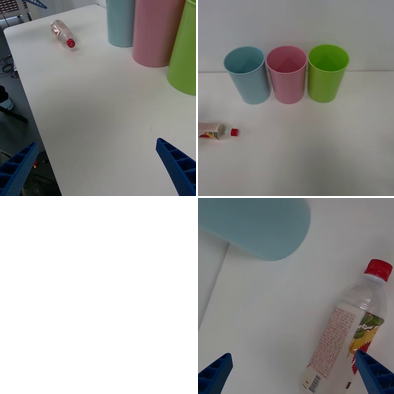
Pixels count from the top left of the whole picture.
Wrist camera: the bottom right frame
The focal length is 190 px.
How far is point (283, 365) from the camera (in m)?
0.35
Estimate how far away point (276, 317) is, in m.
0.38
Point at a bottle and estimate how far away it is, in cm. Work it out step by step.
Pixel: (345, 341)
Edges: (327, 324), (369, 345)
Size in the image = sqrt((369 - 327)^2 + (345 - 324)^2) = 47 px
Real size ≈ 5.8 cm
Depth = focal length * real size / size in the image = 190 * 5.8 / 47 = 23.4 cm
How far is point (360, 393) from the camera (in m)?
0.26
